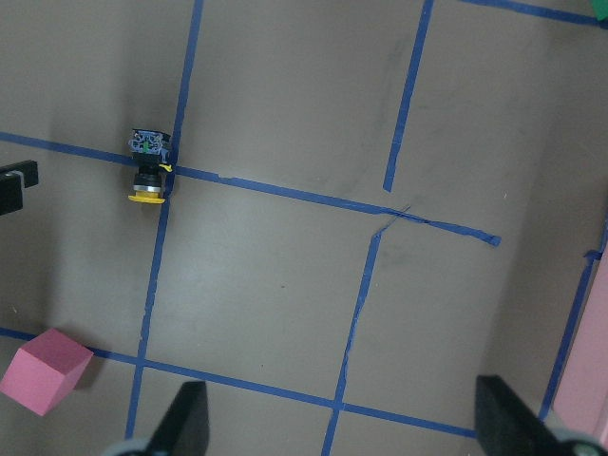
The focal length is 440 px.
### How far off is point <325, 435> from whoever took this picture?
21.0 inches

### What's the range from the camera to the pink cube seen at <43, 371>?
19.0 inches

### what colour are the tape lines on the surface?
they're blue.

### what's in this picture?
a grey surface marked with a grid of blue tape lines, with a small black and yellow object, a pink block, some partly visible items at the edges and dark gripper fingers at the bottom.

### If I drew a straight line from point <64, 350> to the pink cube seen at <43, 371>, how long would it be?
1.4 inches

